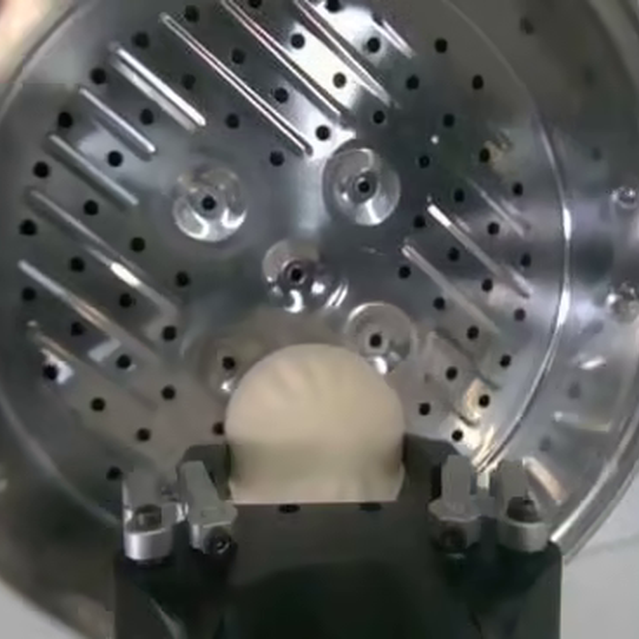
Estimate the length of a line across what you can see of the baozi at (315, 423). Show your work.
True size ≈ 7.3 cm
Endpoints: (226, 423), (405, 423)
Apparent size = 405 − 226 = 179 px
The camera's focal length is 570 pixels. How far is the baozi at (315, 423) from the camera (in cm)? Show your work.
Distance from the camera = focal length × true size ÷ apparent size = 570 × 7.3 ÷ 179 = 23.2 cm
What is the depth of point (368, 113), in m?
0.264
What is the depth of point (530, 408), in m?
0.296
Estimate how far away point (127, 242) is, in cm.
25.0
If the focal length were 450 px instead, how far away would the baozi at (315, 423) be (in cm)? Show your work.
Distance from the camera = focal length × true size ÷ apparent size = 450 × 7.3 ÷ 179 = 18.4 cm
